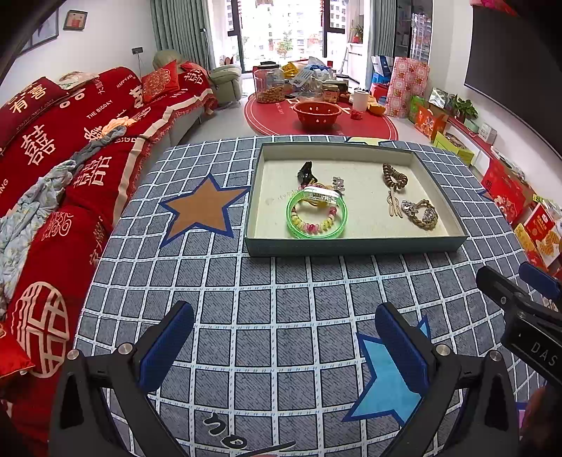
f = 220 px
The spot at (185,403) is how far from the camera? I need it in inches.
Approx. 5.7 inches

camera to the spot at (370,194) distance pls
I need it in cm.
Approx. 29.9 centimeters

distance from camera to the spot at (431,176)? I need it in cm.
Approx. 29.1 centimeters

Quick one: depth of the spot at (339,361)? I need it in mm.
Approx. 171 millimeters

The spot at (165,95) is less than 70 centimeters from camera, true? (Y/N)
N

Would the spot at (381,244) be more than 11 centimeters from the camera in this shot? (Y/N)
Y

